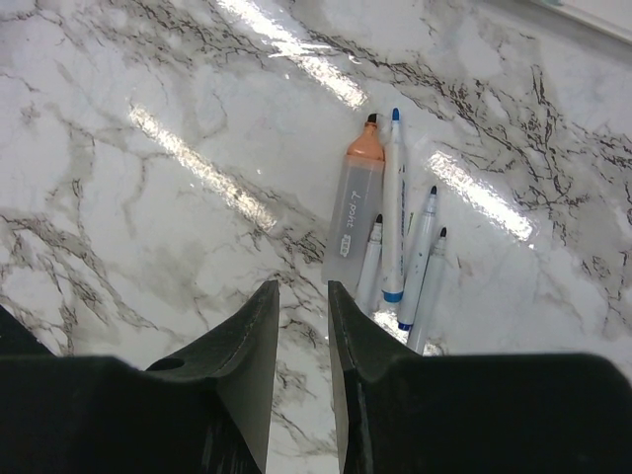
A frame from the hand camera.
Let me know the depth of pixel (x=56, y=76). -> Maybe 10.3 in.
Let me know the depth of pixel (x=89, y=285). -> Maybe 11.2 in.
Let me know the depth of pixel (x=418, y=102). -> Maybe 8.6 in.
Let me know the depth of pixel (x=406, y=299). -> Maybe 9.3 in.
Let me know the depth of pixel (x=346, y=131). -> Maybe 9.1 in.
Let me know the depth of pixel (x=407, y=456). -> Maybe 1.4 in.
